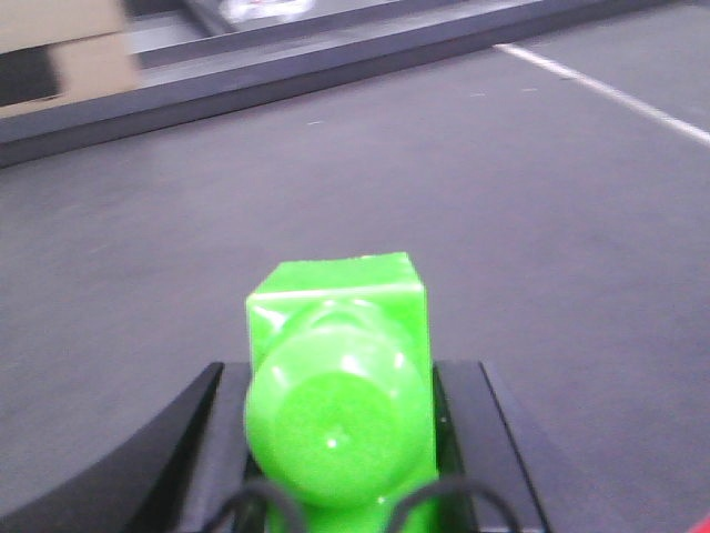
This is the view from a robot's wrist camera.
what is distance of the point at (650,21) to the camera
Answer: About 130.2 centimeters.
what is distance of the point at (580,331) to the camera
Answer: About 57.1 centimeters.
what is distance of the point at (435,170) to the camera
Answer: About 83.6 centimeters.
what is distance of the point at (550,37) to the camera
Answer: About 125.9 centimeters.
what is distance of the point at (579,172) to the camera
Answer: About 81.1 centimeters.
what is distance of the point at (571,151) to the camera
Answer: About 85.9 centimeters.
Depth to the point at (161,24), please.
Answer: About 146.0 centimeters.
